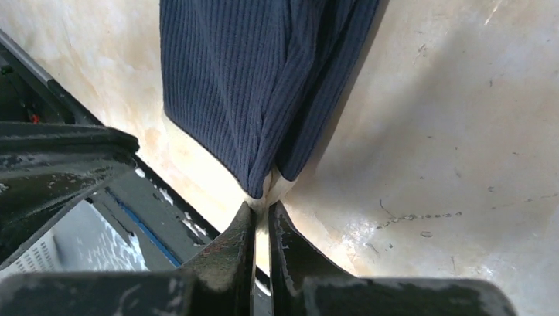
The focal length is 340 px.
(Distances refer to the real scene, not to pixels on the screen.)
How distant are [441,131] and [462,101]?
11 millimetres

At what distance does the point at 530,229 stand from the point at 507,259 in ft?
0.04

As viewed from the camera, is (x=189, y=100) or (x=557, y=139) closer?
(x=557, y=139)

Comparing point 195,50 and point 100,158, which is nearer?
point 100,158

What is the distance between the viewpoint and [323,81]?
4.14 inches

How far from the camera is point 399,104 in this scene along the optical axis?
0.10 m

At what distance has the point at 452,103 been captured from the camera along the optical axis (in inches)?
3.74

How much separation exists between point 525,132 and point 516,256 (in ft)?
0.13

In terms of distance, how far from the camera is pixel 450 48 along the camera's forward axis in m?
0.09

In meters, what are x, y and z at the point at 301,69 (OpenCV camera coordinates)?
(0.007, -0.026, 0.099)

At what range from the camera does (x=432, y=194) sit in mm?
109

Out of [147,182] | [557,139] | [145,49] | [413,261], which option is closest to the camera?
[557,139]

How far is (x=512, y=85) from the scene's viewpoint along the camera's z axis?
0.276 feet

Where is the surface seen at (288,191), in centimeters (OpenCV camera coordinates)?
(0.4, 1.6, 15.3)

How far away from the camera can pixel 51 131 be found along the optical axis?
0.320 ft

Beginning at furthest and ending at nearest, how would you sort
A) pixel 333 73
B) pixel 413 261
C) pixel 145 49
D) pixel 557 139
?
pixel 145 49 > pixel 413 261 > pixel 333 73 > pixel 557 139

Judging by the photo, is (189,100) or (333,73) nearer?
(333,73)

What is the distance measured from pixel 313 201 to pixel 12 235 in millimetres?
116

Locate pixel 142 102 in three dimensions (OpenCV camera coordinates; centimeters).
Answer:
(-8.6, -3.5, 20.8)

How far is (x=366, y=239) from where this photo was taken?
0.443 feet

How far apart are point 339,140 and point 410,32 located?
0.144 feet

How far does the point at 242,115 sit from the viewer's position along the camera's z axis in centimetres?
11.6

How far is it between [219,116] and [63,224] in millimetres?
482
